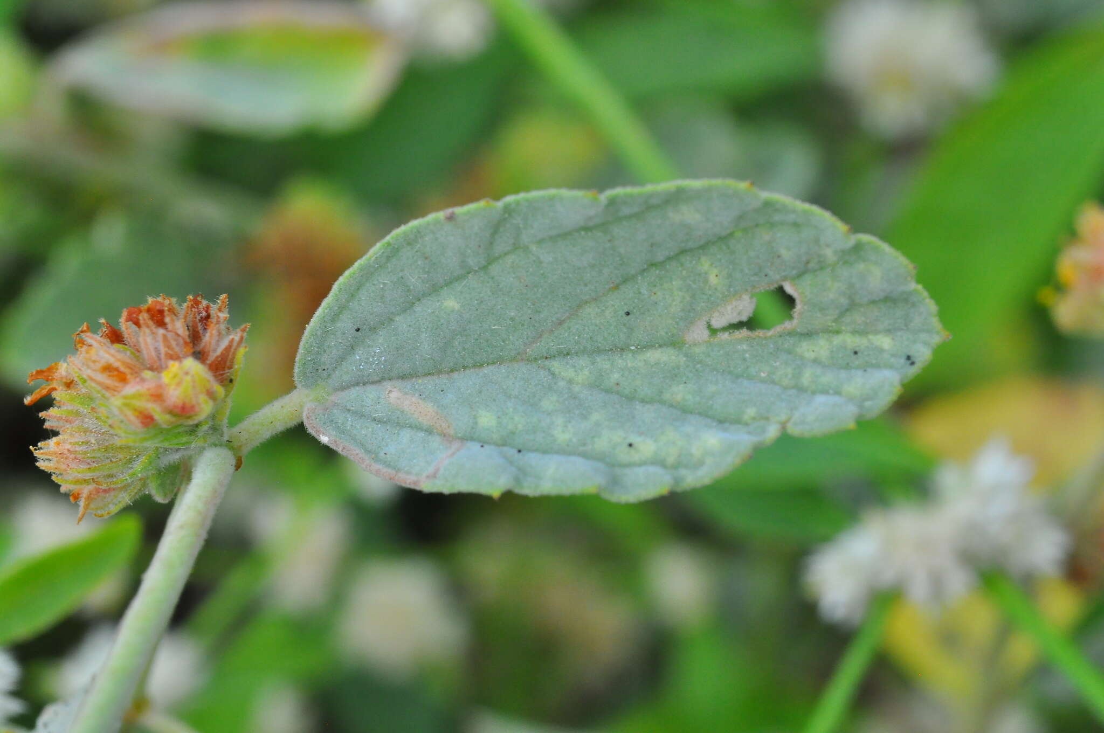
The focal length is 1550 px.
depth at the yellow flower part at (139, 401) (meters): 0.07
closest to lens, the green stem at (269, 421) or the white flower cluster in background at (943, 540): green stem
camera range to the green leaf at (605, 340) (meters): 0.08
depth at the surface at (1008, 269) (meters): 0.13
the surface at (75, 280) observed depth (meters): 0.14
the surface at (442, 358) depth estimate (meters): 0.08
